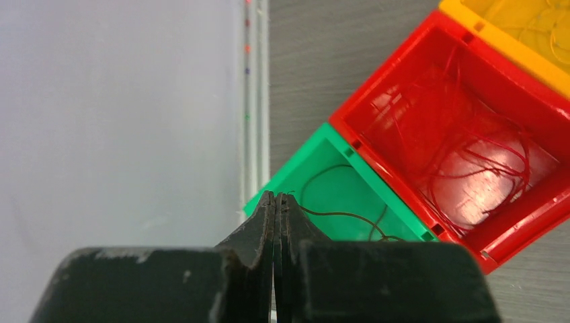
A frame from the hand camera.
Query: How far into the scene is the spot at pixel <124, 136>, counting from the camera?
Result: The photo places the spot at pixel <124, 136> at a depth of 11.1 inches.
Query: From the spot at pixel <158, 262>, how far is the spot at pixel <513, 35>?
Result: The vector from the spot at pixel <158, 262> to the spot at pixel <513, 35> has a length of 13.4 inches.
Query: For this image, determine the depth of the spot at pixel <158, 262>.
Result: Relative to the camera, the spot at pixel <158, 262> sits at a depth of 1.3 inches.
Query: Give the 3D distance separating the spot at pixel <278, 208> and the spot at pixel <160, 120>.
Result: The vector from the spot at pixel <278, 208> to the spot at pixel <160, 120> has a length of 9.9 inches.
